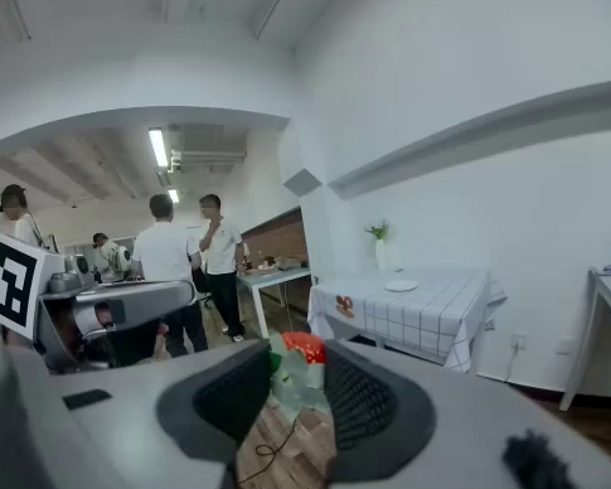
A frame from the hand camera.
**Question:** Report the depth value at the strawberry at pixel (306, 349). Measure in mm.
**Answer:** 103 millimeters

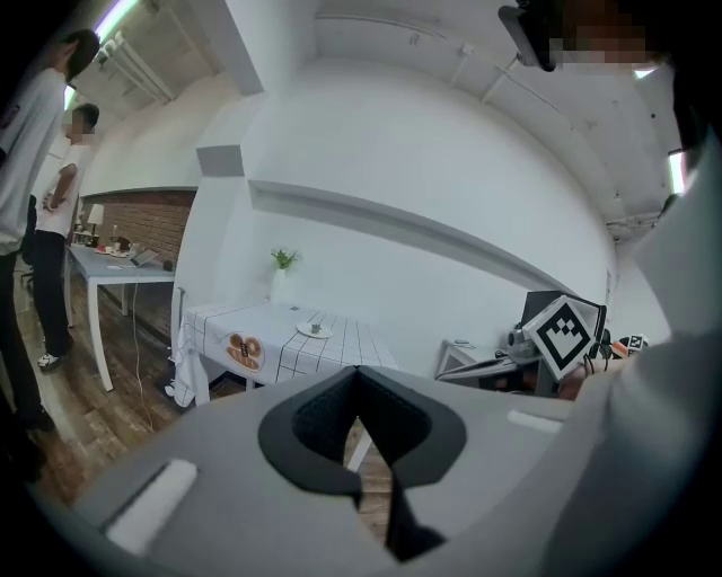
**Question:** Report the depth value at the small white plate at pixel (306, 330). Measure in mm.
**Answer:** 617 millimeters

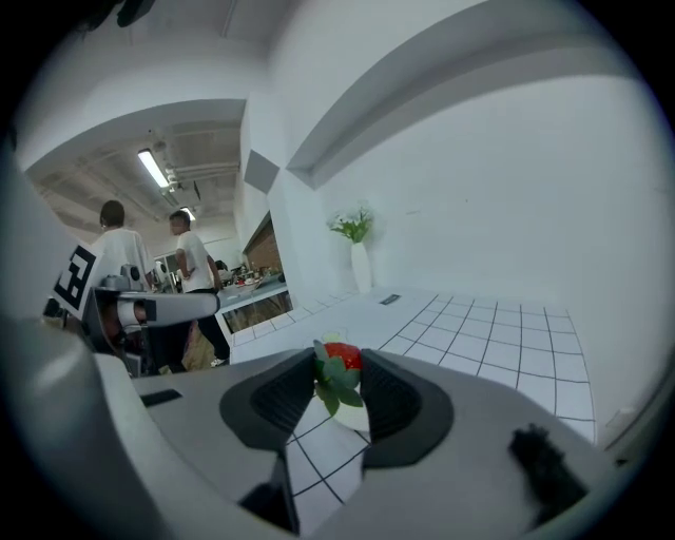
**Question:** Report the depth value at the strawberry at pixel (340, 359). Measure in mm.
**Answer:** 103 millimeters

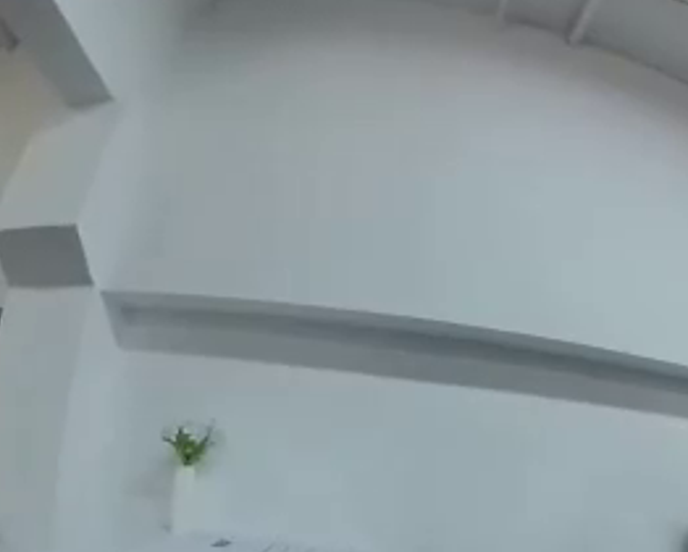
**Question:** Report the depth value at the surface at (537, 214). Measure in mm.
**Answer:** 1269 millimeters

